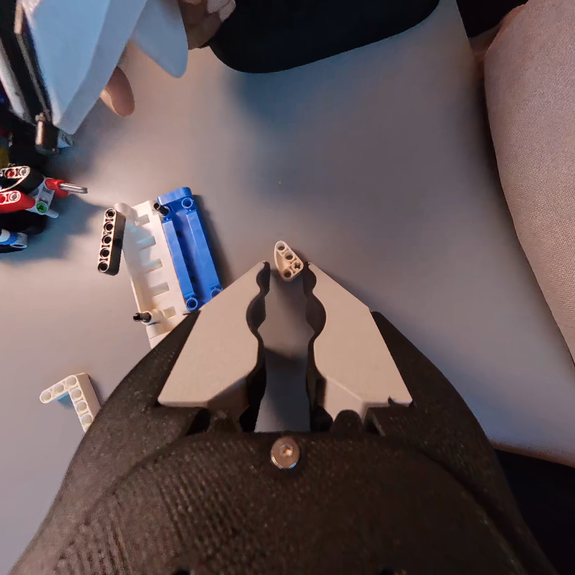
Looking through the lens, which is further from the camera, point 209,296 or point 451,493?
point 209,296

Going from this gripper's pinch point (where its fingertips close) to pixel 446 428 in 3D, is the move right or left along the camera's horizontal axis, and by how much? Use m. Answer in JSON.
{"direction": "right", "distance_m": 0.038}

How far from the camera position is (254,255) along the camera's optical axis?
0.160 metres

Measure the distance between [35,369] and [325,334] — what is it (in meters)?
0.187

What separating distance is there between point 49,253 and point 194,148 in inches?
4.79

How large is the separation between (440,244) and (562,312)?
0.070 m

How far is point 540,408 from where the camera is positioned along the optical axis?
0.139 m

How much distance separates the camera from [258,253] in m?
0.160

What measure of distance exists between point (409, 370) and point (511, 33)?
8.23 inches

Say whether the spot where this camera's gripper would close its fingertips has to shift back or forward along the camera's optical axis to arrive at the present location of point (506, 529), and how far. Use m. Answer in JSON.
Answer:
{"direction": "back", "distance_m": 0.109}

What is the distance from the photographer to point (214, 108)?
178 millimetres

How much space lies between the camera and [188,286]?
14.8 centimetres

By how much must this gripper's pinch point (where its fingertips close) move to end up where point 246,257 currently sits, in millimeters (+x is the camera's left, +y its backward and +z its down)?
(27, -7, -5)

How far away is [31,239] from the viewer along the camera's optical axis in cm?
16.5

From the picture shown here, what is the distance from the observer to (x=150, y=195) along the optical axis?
0.168 metres

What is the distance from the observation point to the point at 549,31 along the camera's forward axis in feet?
0.411

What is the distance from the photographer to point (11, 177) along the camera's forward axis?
0.467 feet

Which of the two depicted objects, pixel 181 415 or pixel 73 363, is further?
pixel 73 363

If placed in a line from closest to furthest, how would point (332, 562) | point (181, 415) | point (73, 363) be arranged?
point (332, 562) → point (181, 415) → point (73, 363)

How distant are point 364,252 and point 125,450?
147mm

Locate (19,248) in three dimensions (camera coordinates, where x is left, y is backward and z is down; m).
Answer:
(0.176, -0.159, -0.026)

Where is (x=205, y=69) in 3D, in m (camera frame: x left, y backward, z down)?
(0.062, -0.183, -0.165)

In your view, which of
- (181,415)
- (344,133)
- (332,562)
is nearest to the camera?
(332,562)

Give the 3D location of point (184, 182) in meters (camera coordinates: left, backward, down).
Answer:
(0.072, -0.169, -0.073)

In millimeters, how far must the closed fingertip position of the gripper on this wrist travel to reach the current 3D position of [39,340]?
165

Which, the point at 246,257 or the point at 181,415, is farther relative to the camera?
the point at 246,257

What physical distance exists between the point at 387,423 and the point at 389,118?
19.7 centimetres
